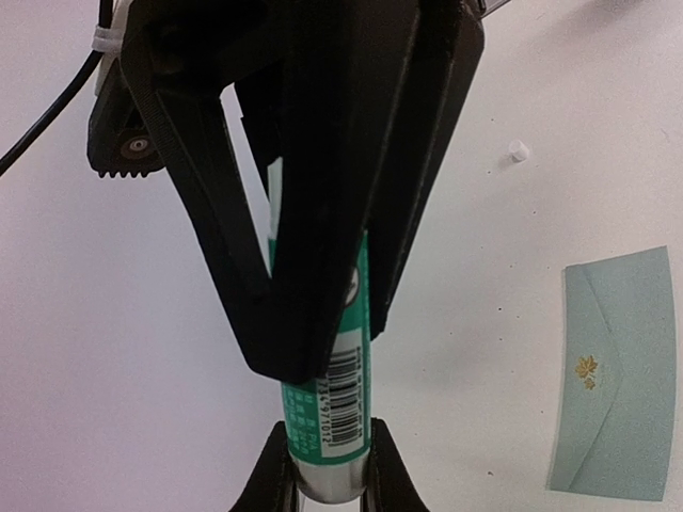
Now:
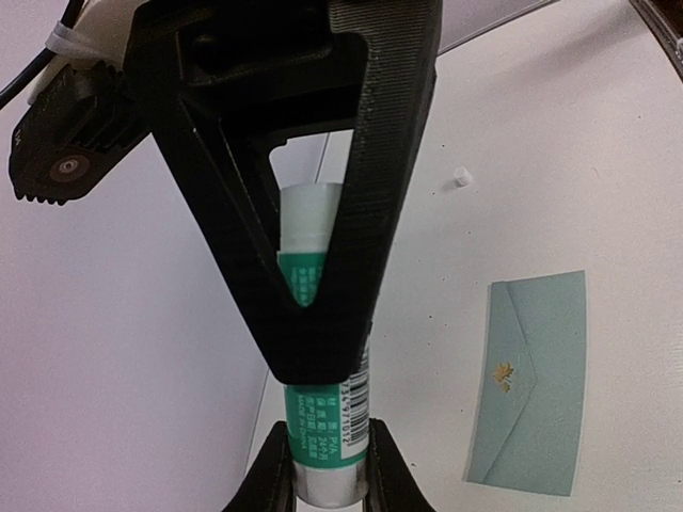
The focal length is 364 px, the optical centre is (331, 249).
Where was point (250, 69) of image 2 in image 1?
moved
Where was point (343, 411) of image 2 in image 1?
moved
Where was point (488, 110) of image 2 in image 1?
[535, 76]
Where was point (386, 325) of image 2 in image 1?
[452, 322]
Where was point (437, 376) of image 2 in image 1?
[512, 374]
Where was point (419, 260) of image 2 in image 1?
[482, 247]
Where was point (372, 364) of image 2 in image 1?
[440, 365]
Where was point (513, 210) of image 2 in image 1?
[580, 183]
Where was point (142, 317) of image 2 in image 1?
[188, 333]
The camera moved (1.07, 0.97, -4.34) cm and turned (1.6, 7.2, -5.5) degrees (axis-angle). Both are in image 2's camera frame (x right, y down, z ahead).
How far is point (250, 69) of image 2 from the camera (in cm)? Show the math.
In image 1: it moved, so can't triangulate
Depth ≈ 6.3 cm
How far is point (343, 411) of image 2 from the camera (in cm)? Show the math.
In image 1: it moved, so can't triangulate
Depth ≈ 6.9 cm
